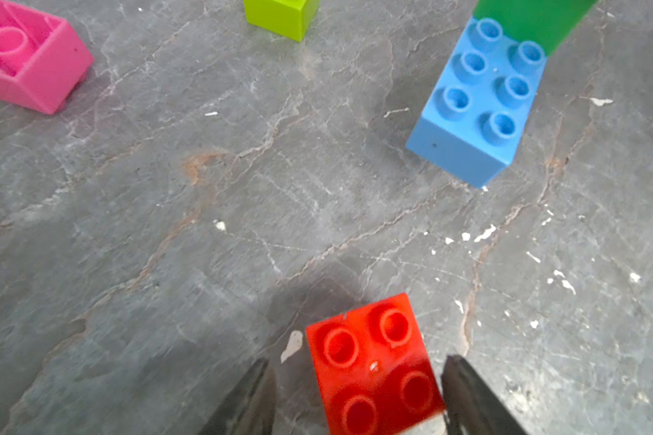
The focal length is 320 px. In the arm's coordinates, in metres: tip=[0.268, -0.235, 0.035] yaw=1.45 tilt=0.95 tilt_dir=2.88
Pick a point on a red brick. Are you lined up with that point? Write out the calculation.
Red brick: pixel (373, 374)
Spot straight below the gripper: (358, 383)
Error right in the picture ≈ 0.002 m
Error up in the picture ≈ 0.002 m
Picture right, in the arm's axes = (cos(yaw), sin(yaw)) = (cos(1.45), sin(1.45)) = (0.121, 0.993)
Picture up, in the arm's axes = (-sin(yaw), cos(yaw)) = (-0.993, 0.121)
Move = error right × picture right + error up × picture up = 0.002 × (0.121, 0.993) + 0.002 × (-0.993, 0.121) = (-0.002, 0.002) m
New position = tip + move = (0.268, -0.235) + (-0.002, 0.002) = (0.266, -0.233) m
Length of the move = √((-0.002)² + 0.002²) = 0.003 m
Lined up (within 0.02 m)? 0.003 < 0.02, so yes
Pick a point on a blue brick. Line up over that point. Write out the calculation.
Blue brick: pixel (471, 114)
Spot straight below the gripper: (358, 383)
Error right in the picture ≈ 0.031 m
Error up in the picture ≈ 0.072 m
Picture right, in the arm's axes = (cos(yaw), sin(yaw)) = (cos(1.45), sin(1.45)) = (0.121, 0.993)
Picture up, in the arm's axes = (-sin(yaw), cos(yaw)) = (-0.993, 0.121)
Move = error right × picture right + error up × picture up = 0.031 × (0.121, 0.993) + 0.072 × (-0.993, 0.121) = (-0.068, 0.039) m
New position = tip + move = (0.268, -0.235) + (-0.068, 0.039) = (0.200, -0.196) m
Length of the move = √((-0.068)² + 0.039²) = 0.078 m
Lined up before the move (within 0.02 m)? 0.078 ≥ 0.02, so no
